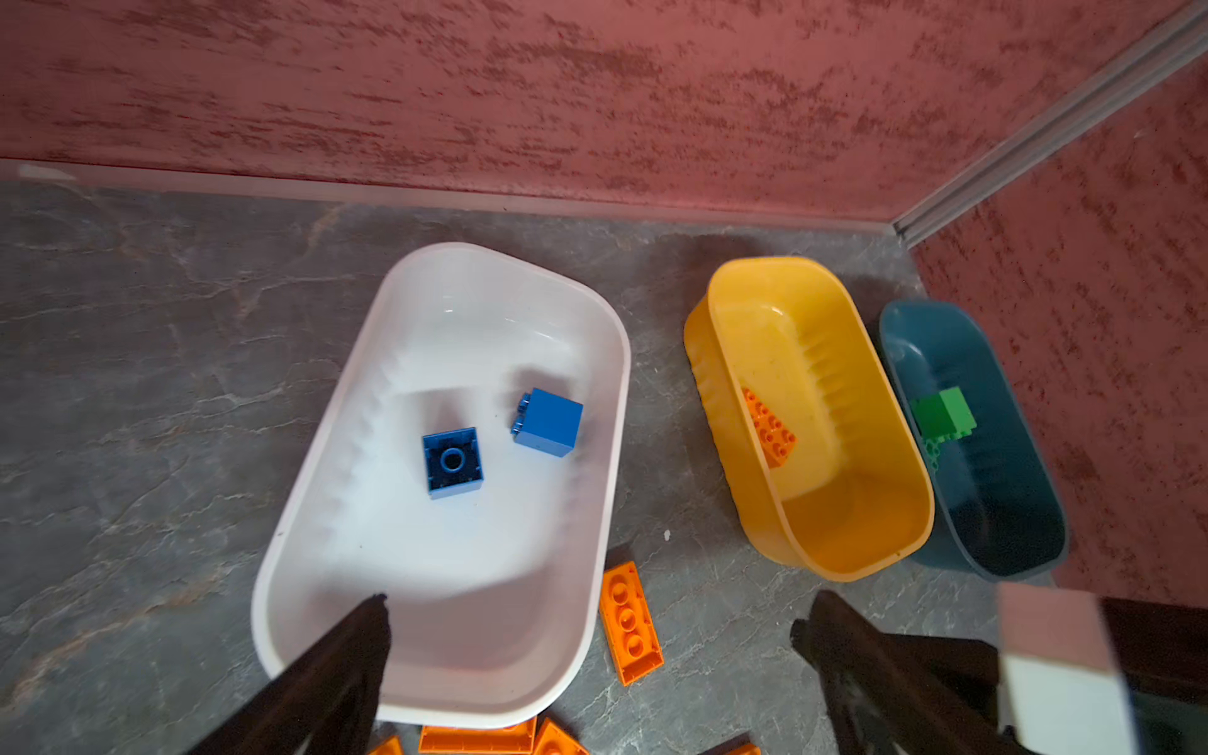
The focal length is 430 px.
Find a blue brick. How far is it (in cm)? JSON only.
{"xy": [547, 423], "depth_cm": 29.3}
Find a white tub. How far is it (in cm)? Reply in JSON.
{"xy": [484, 564], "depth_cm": 28.0}
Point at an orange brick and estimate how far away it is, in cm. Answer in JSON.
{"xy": [635, 648], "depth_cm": 29.0}
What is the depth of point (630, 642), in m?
0.29
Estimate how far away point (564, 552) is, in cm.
28.9
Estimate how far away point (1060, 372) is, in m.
0.50
